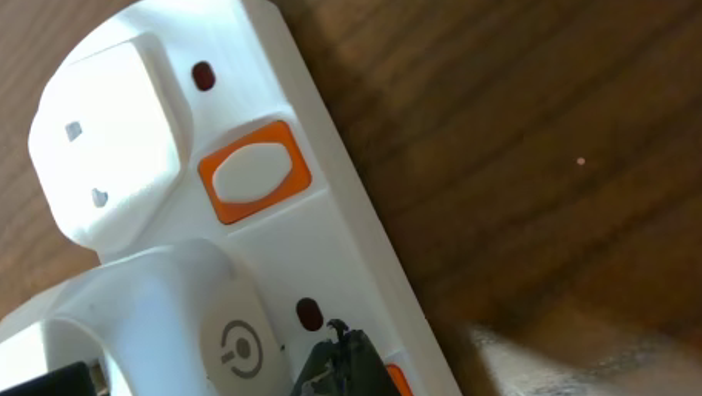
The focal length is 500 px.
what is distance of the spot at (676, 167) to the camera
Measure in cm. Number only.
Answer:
9.2
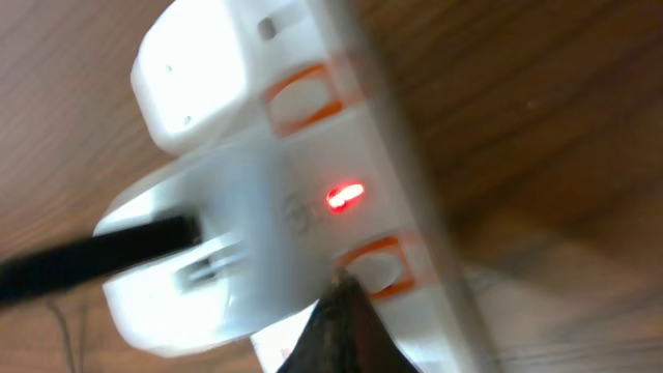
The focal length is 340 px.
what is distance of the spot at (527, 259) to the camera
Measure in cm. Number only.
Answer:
9.7
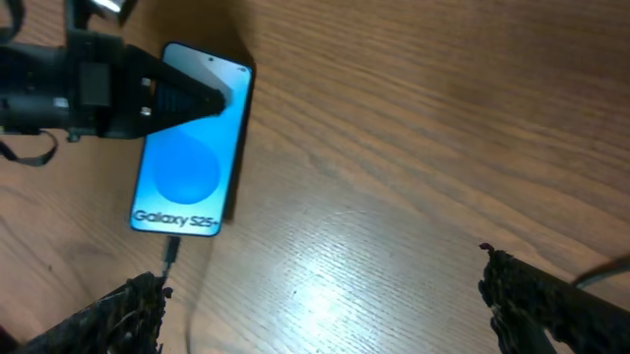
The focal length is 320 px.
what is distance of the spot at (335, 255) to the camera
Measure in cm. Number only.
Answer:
26.8
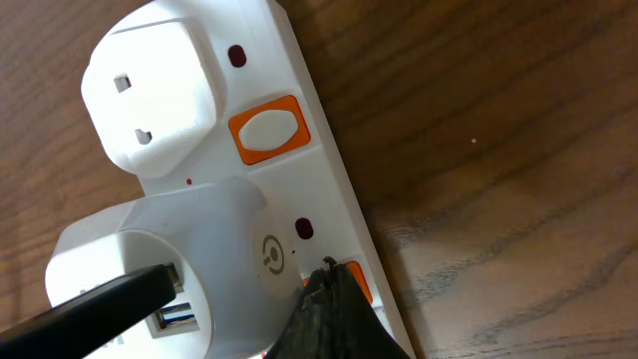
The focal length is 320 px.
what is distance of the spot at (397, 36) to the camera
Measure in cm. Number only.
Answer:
10.3
